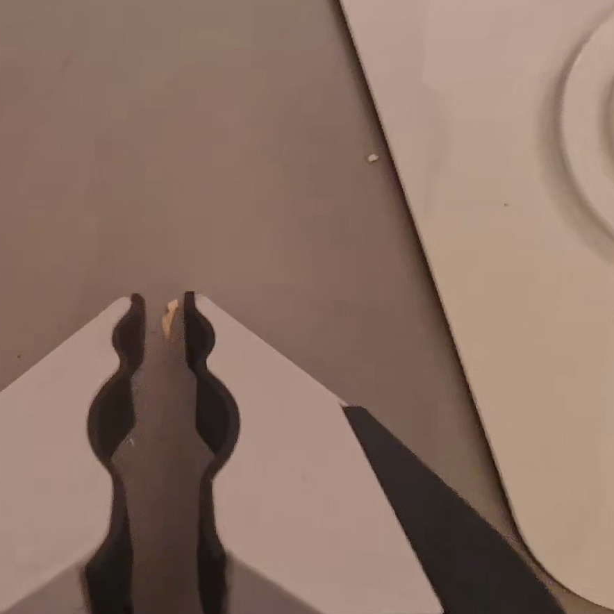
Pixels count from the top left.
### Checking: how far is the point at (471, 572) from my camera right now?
7.3 cm

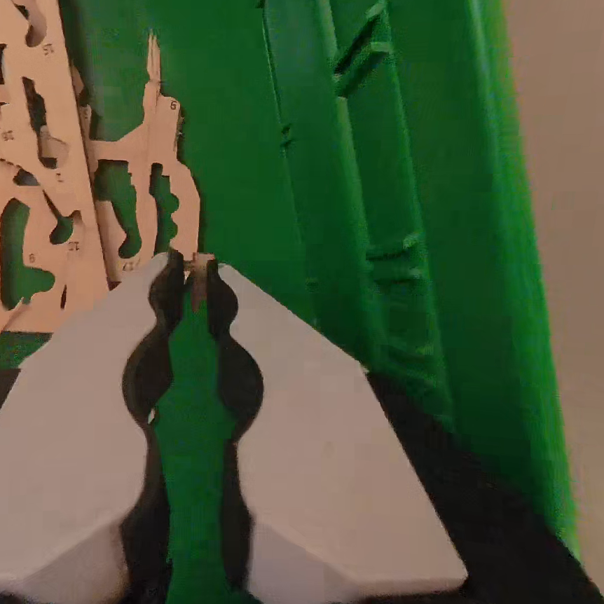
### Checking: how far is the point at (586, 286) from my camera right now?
21.4 cm

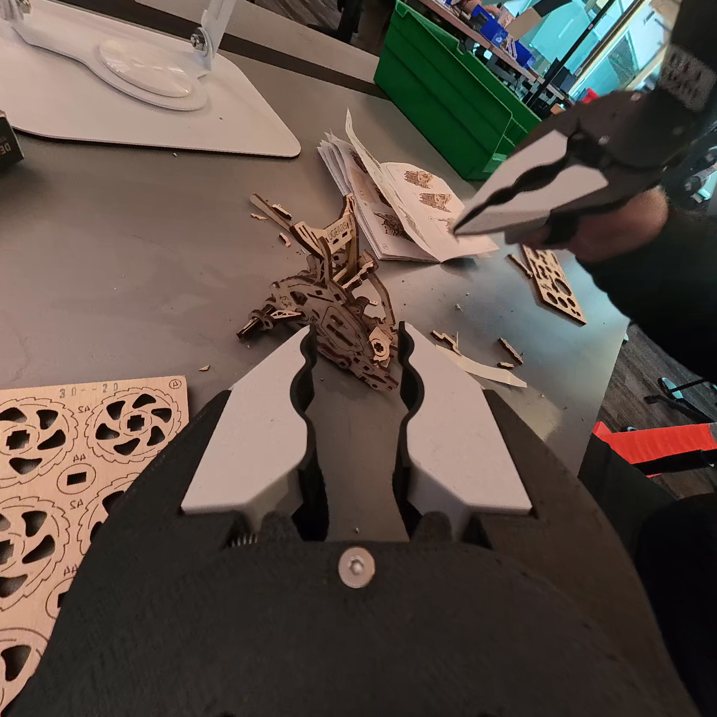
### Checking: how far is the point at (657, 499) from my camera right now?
29.7 cm

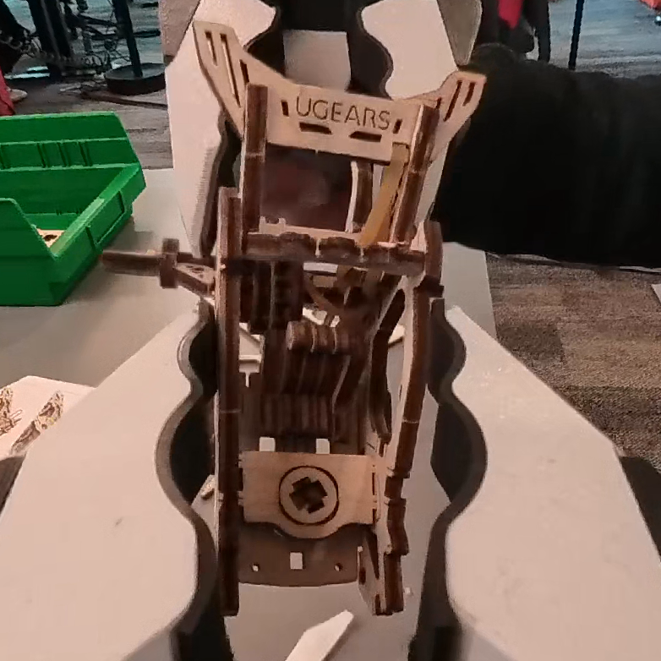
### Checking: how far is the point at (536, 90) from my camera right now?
35.1 cm

